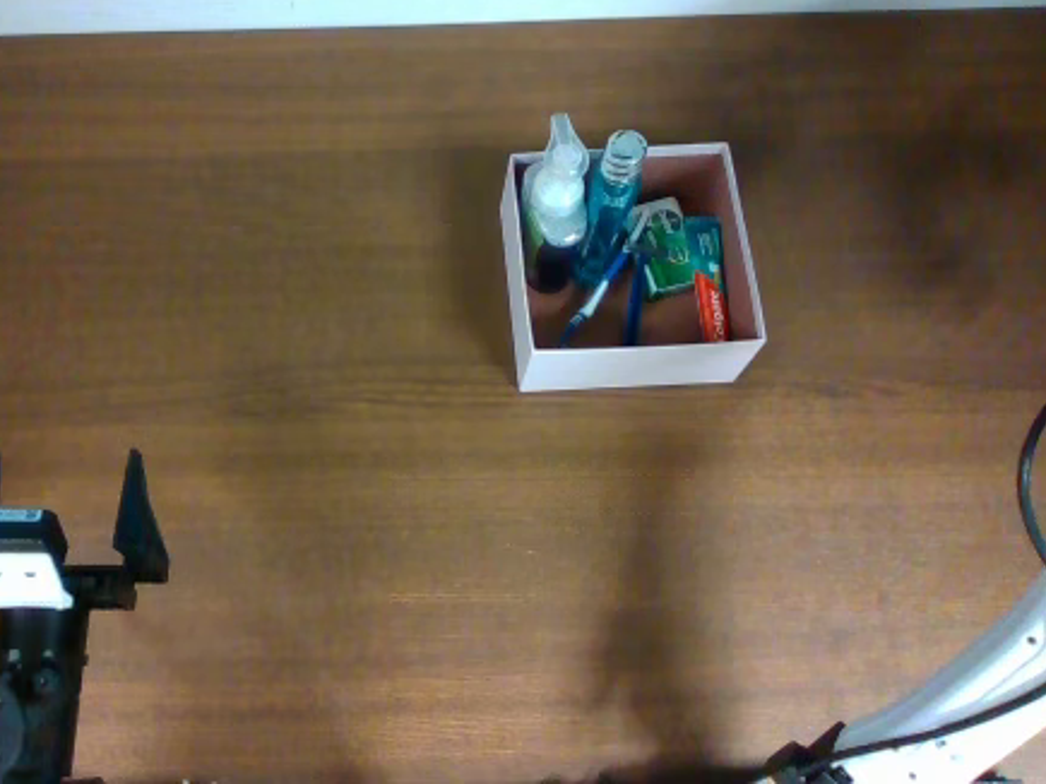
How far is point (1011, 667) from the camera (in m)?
0.607
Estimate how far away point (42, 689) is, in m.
0.658
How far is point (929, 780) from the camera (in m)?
0.646
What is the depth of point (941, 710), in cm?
63.4
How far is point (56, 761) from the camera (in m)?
0.650
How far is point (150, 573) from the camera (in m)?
0.714
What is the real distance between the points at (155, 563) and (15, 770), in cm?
15.3
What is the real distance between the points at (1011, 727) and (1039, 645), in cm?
5.4
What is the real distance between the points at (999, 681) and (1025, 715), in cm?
2.2
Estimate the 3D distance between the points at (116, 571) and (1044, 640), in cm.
55.0
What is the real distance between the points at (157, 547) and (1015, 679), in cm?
51.8
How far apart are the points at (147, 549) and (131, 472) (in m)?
0.058
